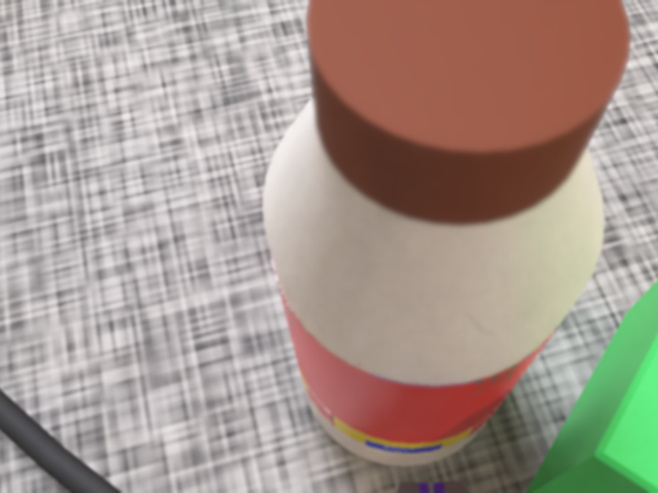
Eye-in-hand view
Operator: distance from the bottle at (437, 207) to the surface at (642, 321)?
Robot: 3.3 inches
Operator: Depth to the bottle at (437, 207), please.
Robot: 2.6 inches
Operator: Estimate the camera's range to the surface at (204, 212).
Robot: 7.0 inches
Operator: Let me know the depth of the surface at (126, 80).
Robot: 7.8 inches
